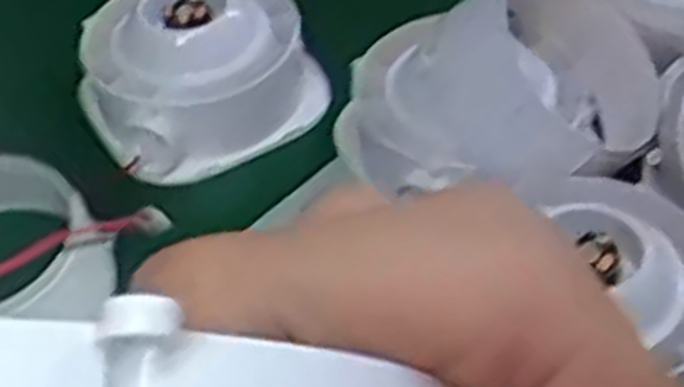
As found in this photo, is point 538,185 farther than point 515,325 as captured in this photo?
Yes

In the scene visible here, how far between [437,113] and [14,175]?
0.733 feet

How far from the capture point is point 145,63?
2.023 feet

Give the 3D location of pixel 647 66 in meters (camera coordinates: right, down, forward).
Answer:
(0.172, -0.071, 0.581)

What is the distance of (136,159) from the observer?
621 millimetres

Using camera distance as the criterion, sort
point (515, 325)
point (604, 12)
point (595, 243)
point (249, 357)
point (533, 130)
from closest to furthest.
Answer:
point (249, 357), point (515, 325), point (595, 243), point (533, 130), point (604, 12)

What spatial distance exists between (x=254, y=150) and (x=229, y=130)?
1.00 inches

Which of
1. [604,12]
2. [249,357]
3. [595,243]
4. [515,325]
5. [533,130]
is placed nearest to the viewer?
[249,357]

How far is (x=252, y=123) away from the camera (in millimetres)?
608

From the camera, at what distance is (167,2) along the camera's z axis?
637 millimetres

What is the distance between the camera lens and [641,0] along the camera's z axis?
0.622 m

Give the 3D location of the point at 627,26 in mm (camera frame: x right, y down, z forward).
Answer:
(160, -93, 578)

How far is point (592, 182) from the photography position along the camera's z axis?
52.3cm

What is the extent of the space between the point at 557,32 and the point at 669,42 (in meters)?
0.070

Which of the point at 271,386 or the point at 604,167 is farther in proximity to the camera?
the point at 604,167

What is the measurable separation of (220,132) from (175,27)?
0.071 m

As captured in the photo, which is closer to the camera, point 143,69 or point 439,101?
point 439,101

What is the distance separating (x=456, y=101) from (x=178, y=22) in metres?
0.185

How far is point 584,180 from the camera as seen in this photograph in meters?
0.526

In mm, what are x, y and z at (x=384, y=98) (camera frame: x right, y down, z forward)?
(23, -52, 571)

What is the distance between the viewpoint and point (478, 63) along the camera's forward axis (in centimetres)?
53.0

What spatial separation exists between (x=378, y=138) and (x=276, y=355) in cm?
47.1

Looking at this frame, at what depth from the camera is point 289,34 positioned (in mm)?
639
